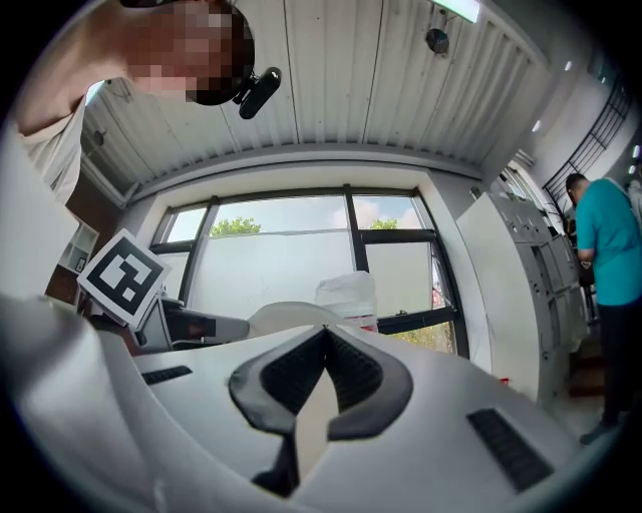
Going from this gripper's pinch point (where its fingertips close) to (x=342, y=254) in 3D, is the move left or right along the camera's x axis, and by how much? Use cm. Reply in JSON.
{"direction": "right", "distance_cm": 17.5}

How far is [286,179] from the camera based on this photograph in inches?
60.92

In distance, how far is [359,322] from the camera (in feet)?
1.72

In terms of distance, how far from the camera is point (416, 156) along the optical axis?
1.36 metres

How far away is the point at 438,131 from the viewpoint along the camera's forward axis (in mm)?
1165

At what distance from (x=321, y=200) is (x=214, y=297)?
1.48 meters

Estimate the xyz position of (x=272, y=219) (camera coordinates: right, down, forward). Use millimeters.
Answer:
(-550, -358, 1542)

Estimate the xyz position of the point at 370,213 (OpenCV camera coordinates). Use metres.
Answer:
(0.505, -0.431, 1.574)

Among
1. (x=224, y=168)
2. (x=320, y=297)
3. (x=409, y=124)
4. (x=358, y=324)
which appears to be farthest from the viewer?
(x=224, y=168)

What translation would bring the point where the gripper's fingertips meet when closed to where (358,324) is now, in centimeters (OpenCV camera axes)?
(13.5, 20.9, 41.5)

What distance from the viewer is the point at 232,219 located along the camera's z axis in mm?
1567

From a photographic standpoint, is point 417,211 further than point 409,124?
Yes

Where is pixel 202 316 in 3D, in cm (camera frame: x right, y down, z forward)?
(-12.2, 6.3, 12.1)

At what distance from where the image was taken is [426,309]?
3.911 feet

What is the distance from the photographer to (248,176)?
1.46 meters

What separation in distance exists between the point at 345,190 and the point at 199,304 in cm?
191.0

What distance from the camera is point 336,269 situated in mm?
1308

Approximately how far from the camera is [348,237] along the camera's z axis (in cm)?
143.3

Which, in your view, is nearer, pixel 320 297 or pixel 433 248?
pixel 320 297

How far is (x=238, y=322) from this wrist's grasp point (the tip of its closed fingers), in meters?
0.10

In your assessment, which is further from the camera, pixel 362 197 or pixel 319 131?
pixel 362 197

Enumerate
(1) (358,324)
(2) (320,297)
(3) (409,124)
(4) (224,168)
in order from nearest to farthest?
(1) (358,324) → (2) (320,297) → (3) (409,124) → (4) (224,168)

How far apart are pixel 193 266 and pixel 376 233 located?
186.4cm

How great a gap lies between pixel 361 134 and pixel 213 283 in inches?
84.26

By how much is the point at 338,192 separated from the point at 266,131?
1.03 meters

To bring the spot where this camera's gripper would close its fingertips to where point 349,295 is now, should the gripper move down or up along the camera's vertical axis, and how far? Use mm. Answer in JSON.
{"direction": "down", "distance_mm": 109}

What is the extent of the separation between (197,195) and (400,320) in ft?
8.73
